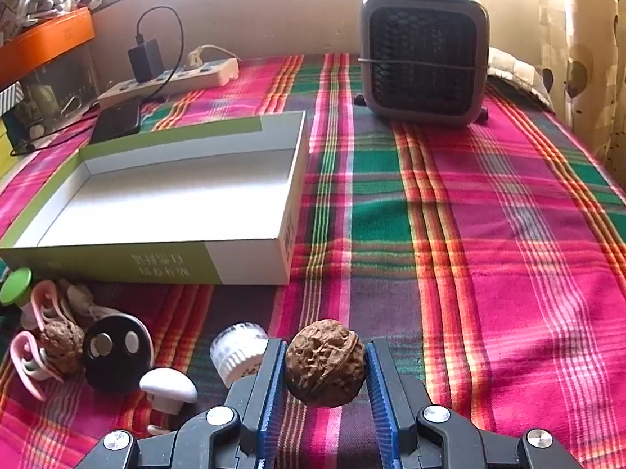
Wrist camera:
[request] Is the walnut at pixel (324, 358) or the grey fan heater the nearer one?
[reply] the walnut
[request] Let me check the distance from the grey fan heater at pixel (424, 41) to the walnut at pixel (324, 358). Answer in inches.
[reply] 10.7 in
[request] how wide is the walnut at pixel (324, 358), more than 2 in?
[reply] no
